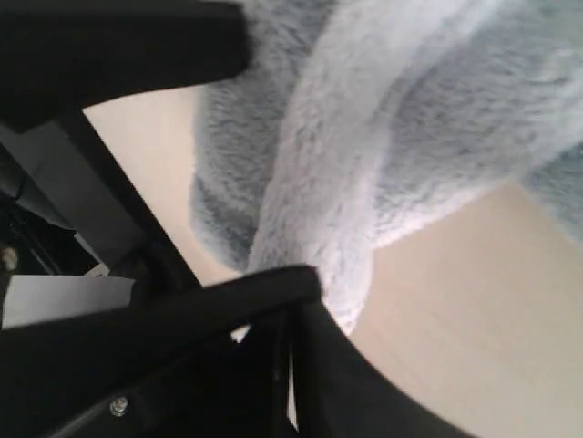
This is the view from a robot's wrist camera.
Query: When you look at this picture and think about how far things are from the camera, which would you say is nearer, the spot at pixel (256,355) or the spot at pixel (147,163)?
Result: the spot at pixel (256,355)
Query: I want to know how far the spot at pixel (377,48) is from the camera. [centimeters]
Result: approximately 9.5 centimeters
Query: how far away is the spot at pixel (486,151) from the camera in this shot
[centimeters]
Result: approximately 9.4 centimeters
